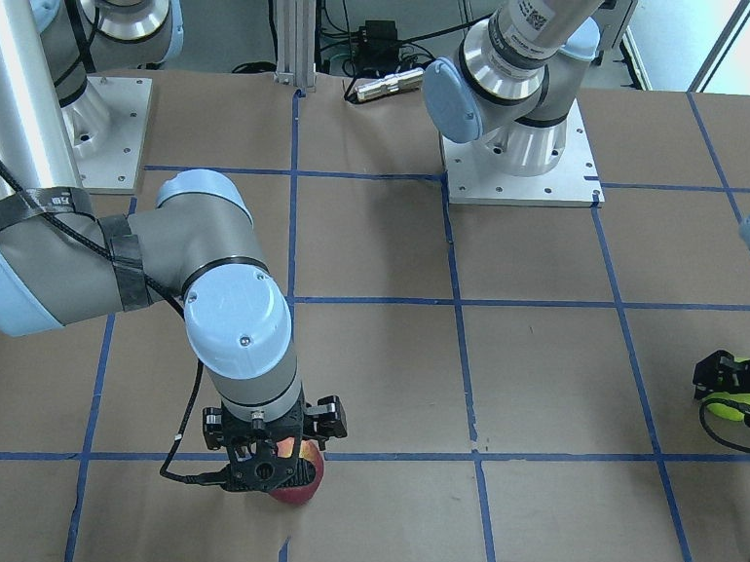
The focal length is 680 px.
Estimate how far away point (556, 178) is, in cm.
109.5
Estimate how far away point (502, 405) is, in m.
0.90
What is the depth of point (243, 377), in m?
0.53
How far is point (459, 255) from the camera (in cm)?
102.7
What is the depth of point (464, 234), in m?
1.04
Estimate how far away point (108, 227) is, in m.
0.55
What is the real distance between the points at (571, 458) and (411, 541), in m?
0.24
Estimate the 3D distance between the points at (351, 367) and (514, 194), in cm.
41.2
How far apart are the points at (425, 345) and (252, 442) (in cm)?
40.0
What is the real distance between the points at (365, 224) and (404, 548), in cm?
49.4
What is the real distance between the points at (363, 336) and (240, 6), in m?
1.88
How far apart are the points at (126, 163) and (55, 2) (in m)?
0.24
